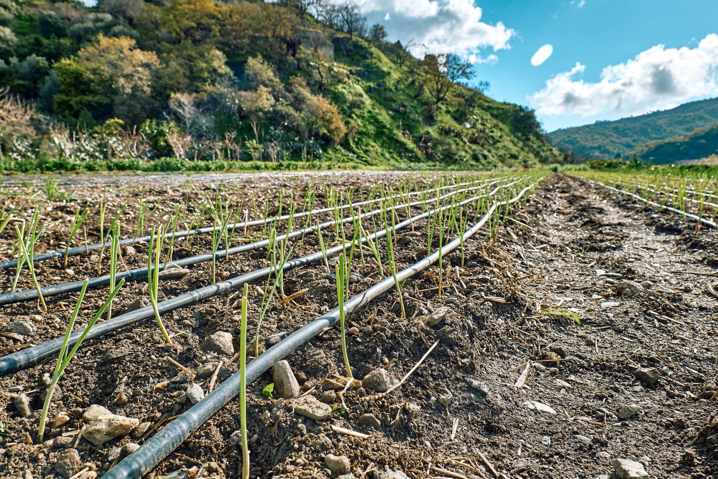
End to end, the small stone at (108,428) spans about 50 millimeters.
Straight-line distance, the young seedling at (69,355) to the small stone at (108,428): 70 millimeters.
